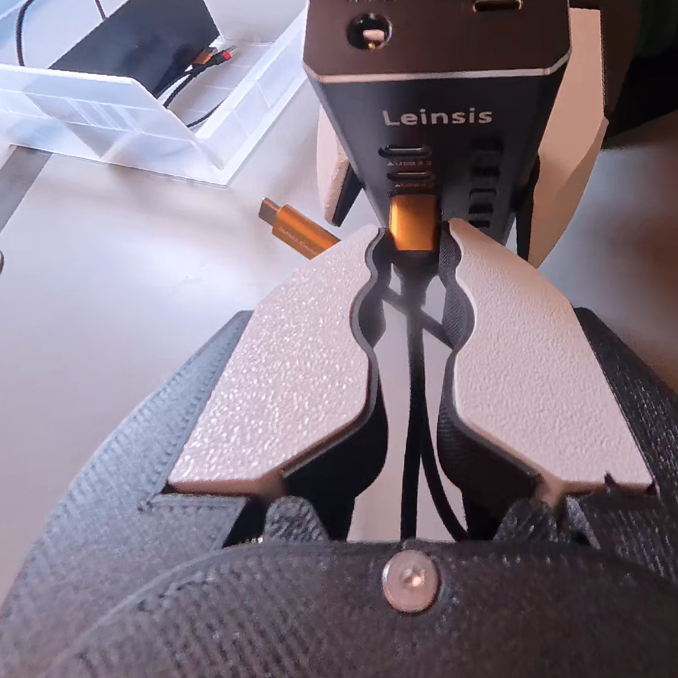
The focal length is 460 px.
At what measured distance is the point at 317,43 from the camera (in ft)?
0.267

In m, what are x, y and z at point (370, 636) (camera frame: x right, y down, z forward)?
(0.004, 0.028, 0.051)

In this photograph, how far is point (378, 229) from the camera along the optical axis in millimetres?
118

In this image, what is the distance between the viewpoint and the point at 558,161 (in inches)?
5.00

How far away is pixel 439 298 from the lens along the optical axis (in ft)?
0.863

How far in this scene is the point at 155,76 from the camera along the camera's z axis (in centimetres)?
42.7

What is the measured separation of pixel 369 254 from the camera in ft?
0.364

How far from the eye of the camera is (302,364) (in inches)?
3.38

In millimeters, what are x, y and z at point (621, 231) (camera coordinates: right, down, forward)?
(169, -65, 244)

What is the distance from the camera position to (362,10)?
7.9cm

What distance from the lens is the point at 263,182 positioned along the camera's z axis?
35.1 cm

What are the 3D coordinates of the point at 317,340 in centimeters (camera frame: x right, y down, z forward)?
(-0.3, -0.1, 9.0)
